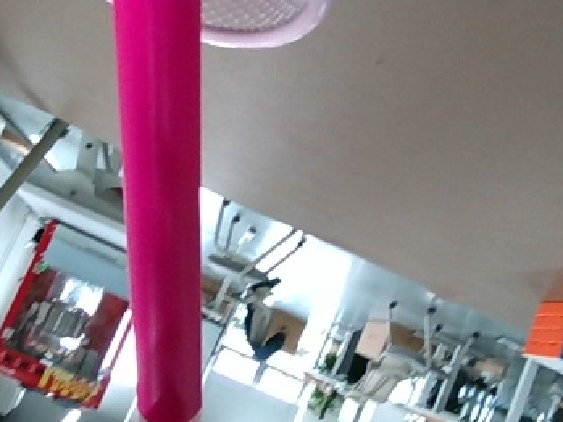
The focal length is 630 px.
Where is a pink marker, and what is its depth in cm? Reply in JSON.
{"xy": [157, 202], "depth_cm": 10.3}
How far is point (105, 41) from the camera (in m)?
0.503
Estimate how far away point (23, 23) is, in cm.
53.8
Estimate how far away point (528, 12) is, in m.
0.259
